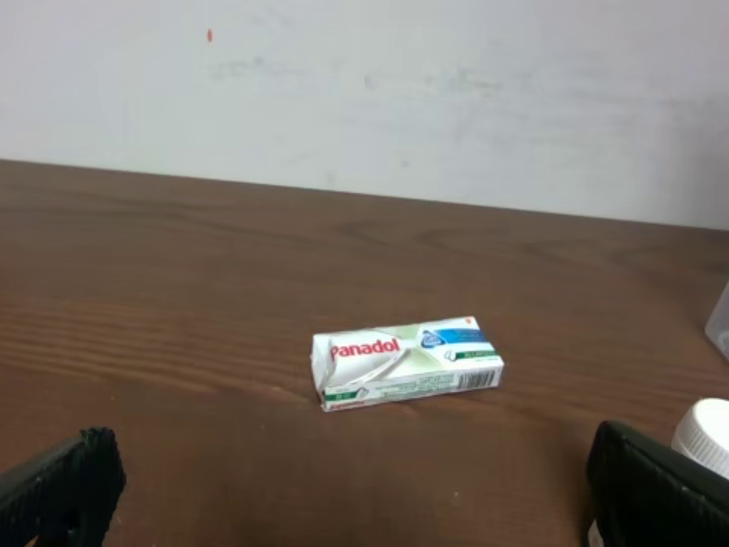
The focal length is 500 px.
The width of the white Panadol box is 49 millimeters.
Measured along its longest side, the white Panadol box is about 122 millimeters.
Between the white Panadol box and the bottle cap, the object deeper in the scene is the white Panadol box.
